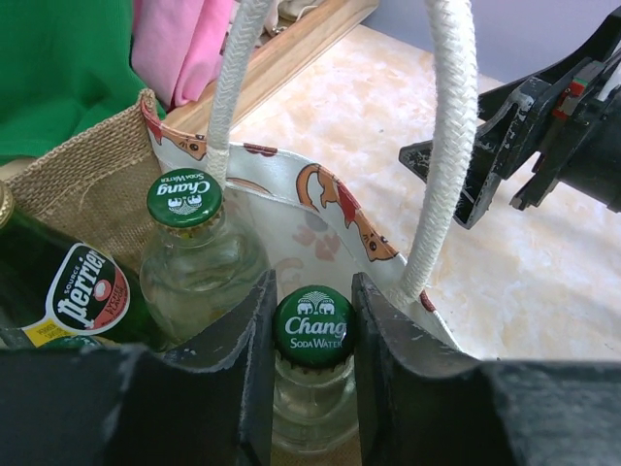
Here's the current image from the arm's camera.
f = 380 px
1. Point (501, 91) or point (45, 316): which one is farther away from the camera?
point (501, 91)
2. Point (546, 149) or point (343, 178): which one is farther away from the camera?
point (343, 178)
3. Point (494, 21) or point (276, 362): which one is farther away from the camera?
point (494, 21)
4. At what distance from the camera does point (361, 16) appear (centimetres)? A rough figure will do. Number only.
50
